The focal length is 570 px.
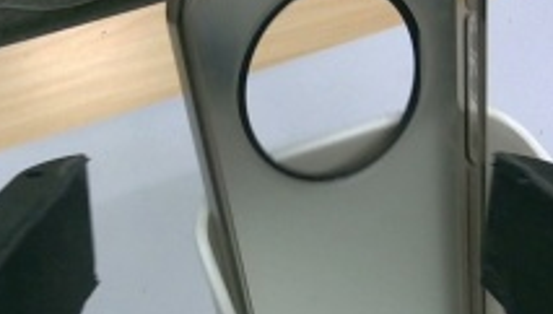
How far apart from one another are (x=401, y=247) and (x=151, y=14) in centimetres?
25.3

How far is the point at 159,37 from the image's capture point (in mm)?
346

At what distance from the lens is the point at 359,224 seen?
15.8 cm

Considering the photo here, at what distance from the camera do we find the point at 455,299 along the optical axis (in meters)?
0.184

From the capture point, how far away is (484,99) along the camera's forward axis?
0.158 meters

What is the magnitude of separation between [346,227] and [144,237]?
115mm

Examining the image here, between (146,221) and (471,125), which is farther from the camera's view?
(146,221)

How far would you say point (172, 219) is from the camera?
0.813 ft

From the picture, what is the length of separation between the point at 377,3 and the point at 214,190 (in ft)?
0.877

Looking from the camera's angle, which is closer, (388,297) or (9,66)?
(388,297)

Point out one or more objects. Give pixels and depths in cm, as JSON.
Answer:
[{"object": "smoky grey translucent phone case", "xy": [344, 227], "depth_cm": 15.6}]

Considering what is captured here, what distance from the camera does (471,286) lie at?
18.5 centimetres

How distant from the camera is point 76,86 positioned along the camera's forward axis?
1.044ft

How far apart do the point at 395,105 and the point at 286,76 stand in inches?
2.30

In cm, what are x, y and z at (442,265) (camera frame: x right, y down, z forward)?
(5.1, 3.3, 17.6)

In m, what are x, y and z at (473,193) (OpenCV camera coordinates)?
(0.058, 0.011, 0.169)

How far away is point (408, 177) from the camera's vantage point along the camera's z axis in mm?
160

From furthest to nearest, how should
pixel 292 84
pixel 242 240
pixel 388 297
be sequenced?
pixel 292 84 → pixel 388 297 → pixel 242 240
